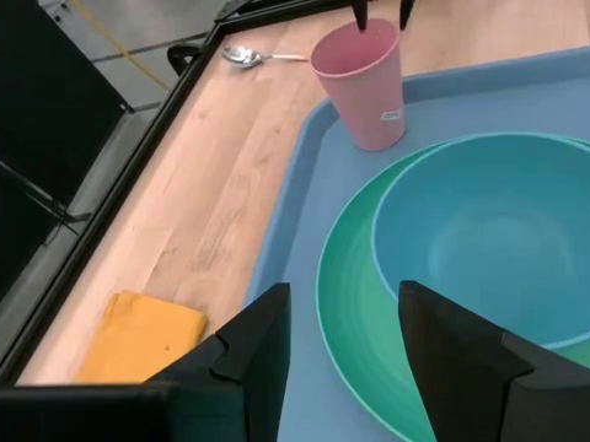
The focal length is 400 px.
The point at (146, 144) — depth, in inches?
I'd say 23.4 in.
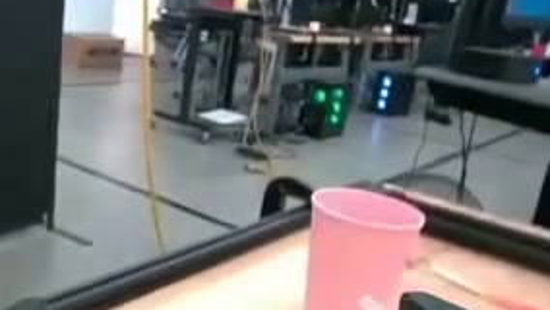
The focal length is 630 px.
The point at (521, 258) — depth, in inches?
I'd say 29.6 in.
